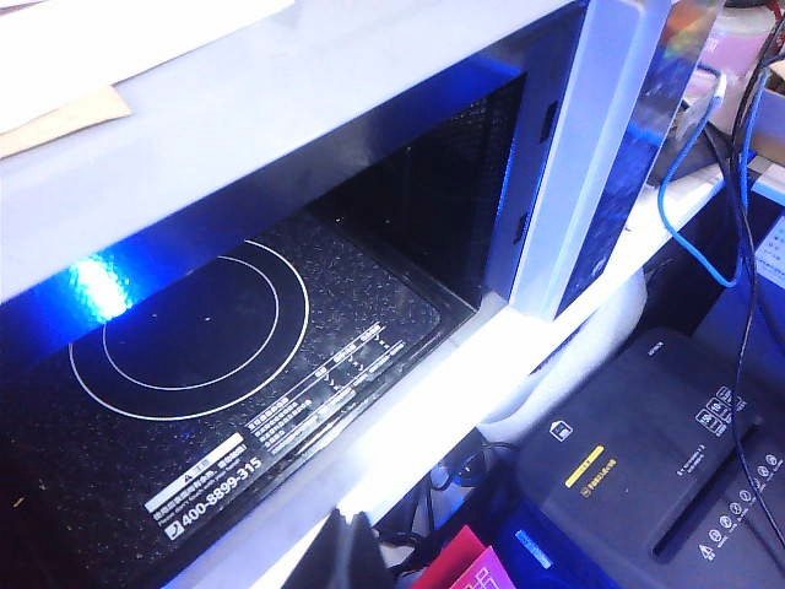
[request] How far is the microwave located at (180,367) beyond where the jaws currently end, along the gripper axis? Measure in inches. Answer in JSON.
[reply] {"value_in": 9.1}
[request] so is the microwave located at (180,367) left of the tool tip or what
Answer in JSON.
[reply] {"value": true}
